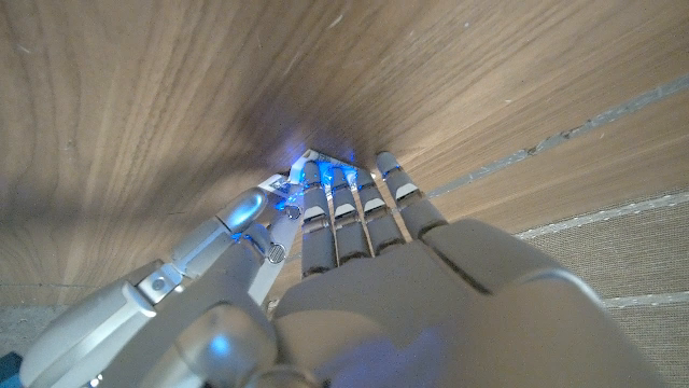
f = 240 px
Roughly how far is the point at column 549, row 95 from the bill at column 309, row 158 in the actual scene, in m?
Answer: Approximately 0.127 metres.
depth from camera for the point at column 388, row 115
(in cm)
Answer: Looks like 12.2 centimetres.
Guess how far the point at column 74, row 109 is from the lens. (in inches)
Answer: That's 4.1 inches.
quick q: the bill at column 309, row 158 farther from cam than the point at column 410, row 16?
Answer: Yes
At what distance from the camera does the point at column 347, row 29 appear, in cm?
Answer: Depth: 8.8 centimetres.
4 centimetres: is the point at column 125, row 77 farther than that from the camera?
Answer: Yes
